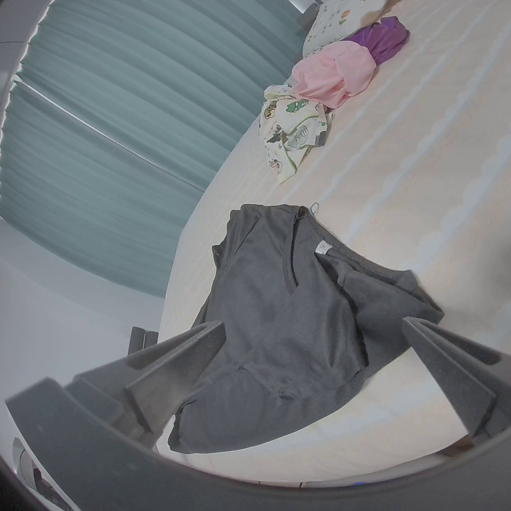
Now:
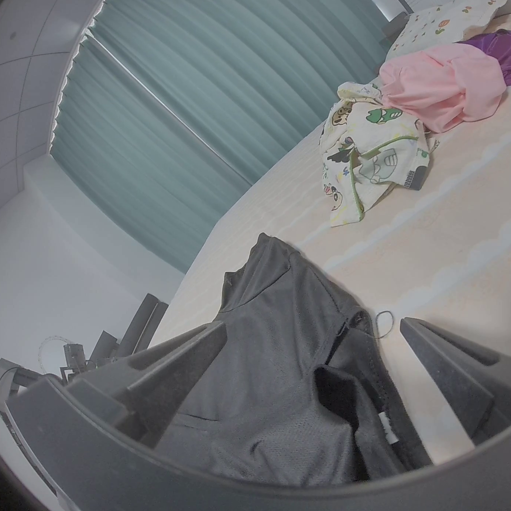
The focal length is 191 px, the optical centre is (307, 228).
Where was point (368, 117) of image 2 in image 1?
[287, 109]
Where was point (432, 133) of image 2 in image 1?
[330, 109]
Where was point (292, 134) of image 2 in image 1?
[231, 134]
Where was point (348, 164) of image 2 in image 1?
[280, 141]
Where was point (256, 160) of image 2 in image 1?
[202, 167]
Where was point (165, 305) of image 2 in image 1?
[154, 332]
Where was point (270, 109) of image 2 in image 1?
[206, 115]
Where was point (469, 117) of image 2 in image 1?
[351, 93]
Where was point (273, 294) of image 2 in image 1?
[253, 235]
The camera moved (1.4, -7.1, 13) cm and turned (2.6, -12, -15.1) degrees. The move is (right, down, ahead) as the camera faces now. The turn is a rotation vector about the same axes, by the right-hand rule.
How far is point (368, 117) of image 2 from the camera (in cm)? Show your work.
In image 1: (287, 109)
Lens distortion: too large to triangulate
Estimated depth ≈ 22.6 cm
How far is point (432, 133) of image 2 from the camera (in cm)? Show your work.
In image 1: (330, 109)
Lens distortion: too large to triangulate
Estimated depth ≈ 21.9 cm
